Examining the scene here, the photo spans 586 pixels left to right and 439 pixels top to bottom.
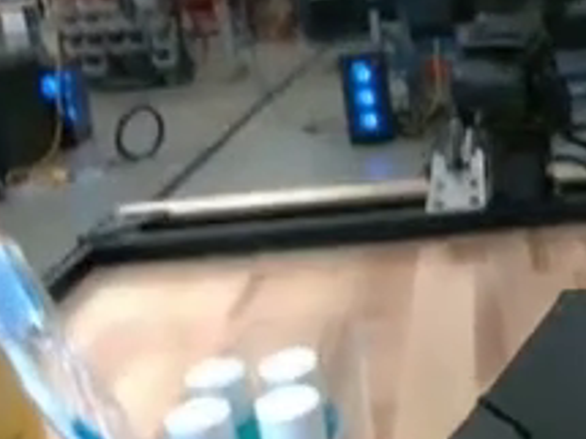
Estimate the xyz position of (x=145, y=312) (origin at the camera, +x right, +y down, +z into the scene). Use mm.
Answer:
(-103, 68, 706)

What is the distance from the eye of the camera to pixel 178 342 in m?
0.635

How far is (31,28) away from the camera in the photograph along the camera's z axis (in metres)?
4.987

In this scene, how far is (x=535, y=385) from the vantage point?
7.8 cm

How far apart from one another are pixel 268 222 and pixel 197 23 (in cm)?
428.4

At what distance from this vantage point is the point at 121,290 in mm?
767

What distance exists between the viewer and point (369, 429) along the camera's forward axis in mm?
466

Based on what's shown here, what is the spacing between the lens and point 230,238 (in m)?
0.791

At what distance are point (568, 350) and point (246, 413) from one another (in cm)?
28.5

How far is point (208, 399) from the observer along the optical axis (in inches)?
14.26

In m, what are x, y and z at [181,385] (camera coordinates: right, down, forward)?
(-0.063, 0.100, 0.574)

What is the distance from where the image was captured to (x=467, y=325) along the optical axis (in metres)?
0.545

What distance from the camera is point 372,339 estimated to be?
1.858 feet

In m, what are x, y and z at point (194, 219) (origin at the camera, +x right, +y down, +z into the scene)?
(-0.084, -0.001, 0.867)
